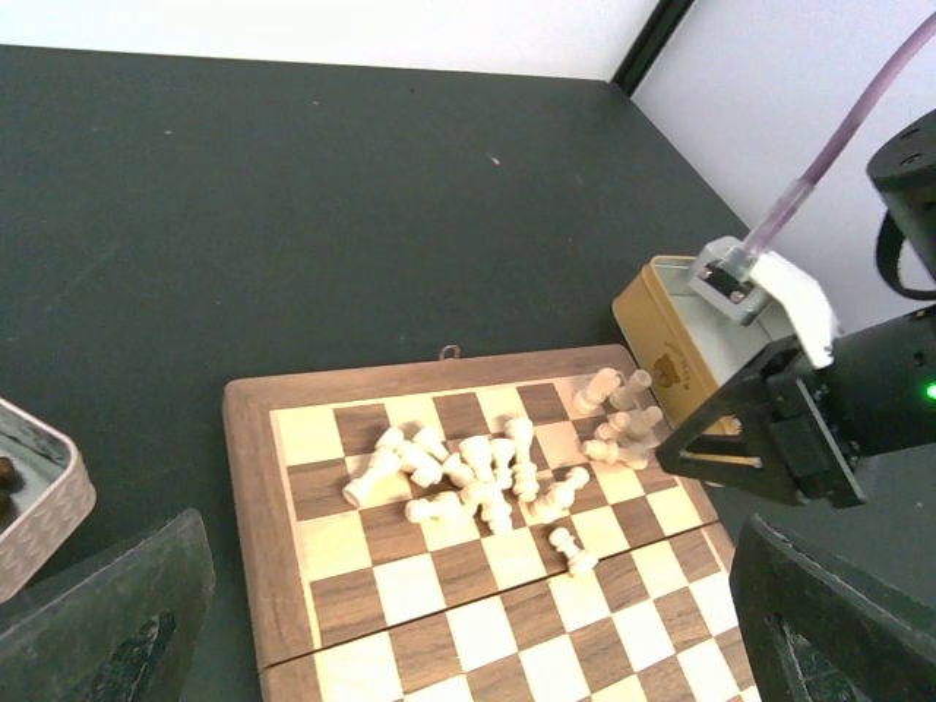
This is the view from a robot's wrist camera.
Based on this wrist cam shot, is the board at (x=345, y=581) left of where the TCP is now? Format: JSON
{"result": true}
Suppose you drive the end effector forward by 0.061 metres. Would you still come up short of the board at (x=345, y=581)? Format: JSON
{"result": true}
